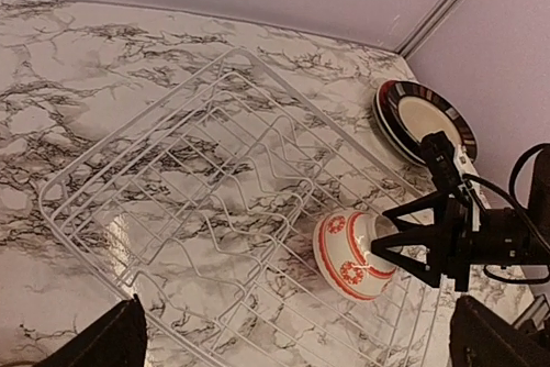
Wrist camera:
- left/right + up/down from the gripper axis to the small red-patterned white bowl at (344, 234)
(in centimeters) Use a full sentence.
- The gripper should go 5.1 cm to the right and 16.6 cm down.
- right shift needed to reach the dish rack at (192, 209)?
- nope
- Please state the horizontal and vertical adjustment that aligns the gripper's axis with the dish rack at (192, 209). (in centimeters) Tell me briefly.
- Go 11.8 cm to the left and 16.5 cm down.
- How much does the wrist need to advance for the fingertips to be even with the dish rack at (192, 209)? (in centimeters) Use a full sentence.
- Ignoring sideways offset, the dish rack at (192, 209) is ahead of the fingertips along the tool axis by 27.2 cm.
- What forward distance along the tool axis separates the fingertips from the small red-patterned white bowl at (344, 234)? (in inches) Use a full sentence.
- Measured along the approach axis, the fingertips are short of the small red-patterned white bowl at (344, 234) by 9.2 in.
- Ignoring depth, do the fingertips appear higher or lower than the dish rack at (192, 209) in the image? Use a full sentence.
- The fingertips are lower in the image.
